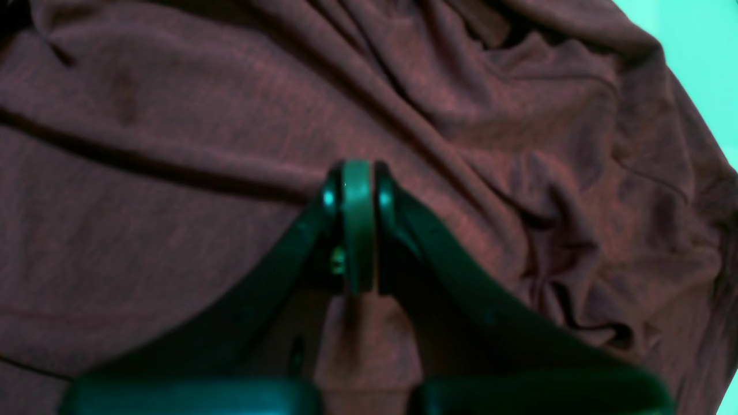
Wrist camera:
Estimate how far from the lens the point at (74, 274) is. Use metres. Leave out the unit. 0.107
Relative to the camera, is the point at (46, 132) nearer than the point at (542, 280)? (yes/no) yes
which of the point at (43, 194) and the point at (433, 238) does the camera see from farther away point at (43, 194)
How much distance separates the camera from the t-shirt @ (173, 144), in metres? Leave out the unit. 0.116
